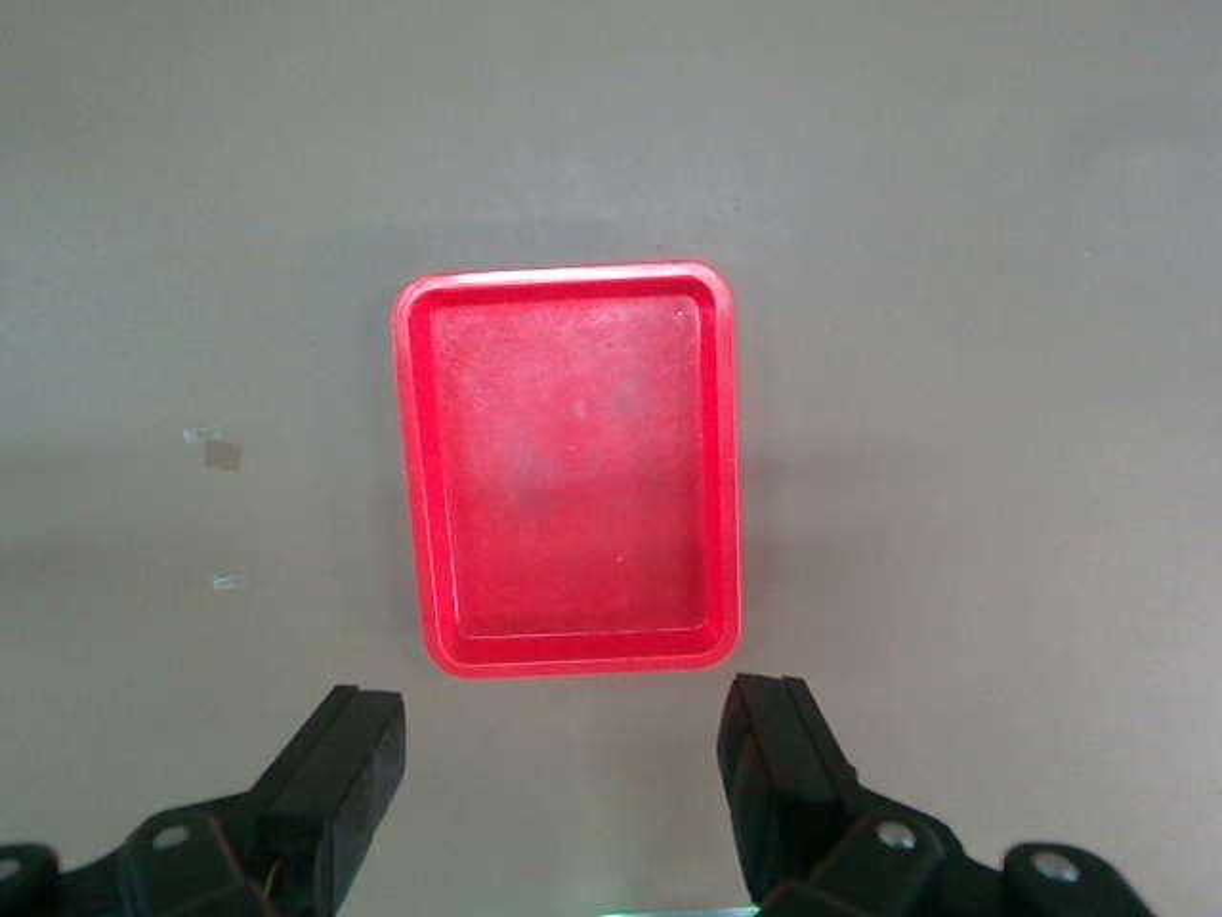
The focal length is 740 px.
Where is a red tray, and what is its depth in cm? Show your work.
Location: (566, 392)
Opposite edges: (560, 270), (581, 670)
Apparent size = √((581 - 560)² + (670 - 270)²) = 401 px
Actual size ≈ 32.8 cm
Distance from the camera = focal length · actual size / apparent size = 740 · 32.8 / 401 = 60.5 cm
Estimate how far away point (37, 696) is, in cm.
66.2
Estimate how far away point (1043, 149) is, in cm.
56.8
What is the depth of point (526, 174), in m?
0.577
